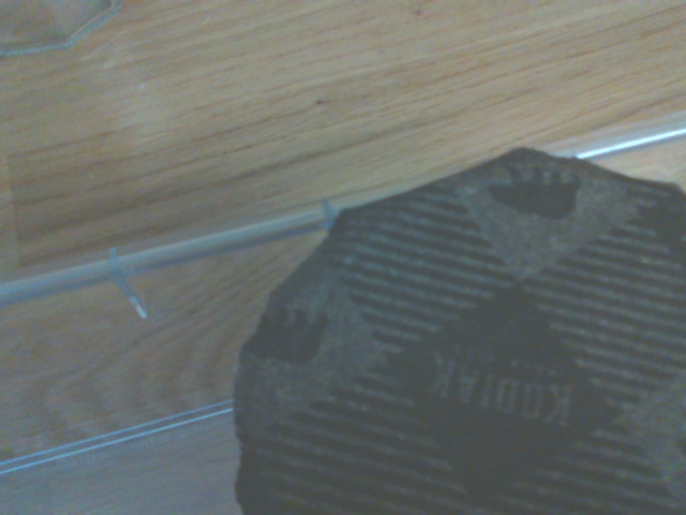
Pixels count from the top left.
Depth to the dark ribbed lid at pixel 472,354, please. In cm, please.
It's about 10.1 cm away.
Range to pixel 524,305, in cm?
Around 10.4 cm.
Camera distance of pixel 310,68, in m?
About 0.224 m.
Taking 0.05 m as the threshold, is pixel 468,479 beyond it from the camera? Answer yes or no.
yes
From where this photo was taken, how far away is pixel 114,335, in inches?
It's 7.4 in away.
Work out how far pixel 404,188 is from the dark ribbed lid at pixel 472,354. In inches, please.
That's roughly 4.5 in.
